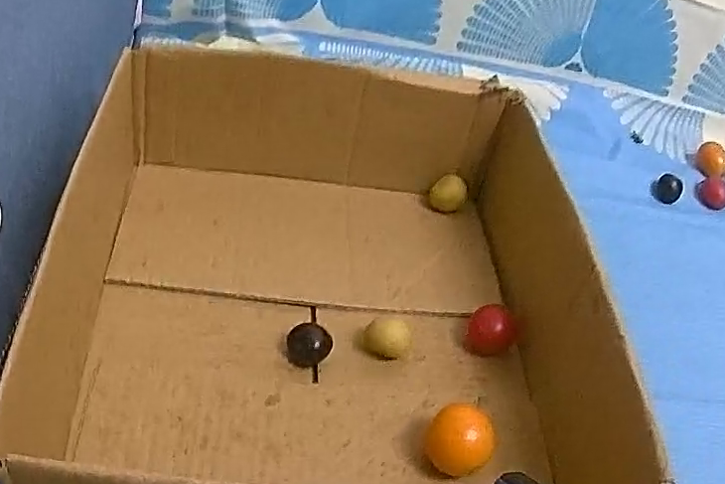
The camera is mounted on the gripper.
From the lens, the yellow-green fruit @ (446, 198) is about 53.4 cm away.
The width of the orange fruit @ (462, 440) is 3.7 cm.
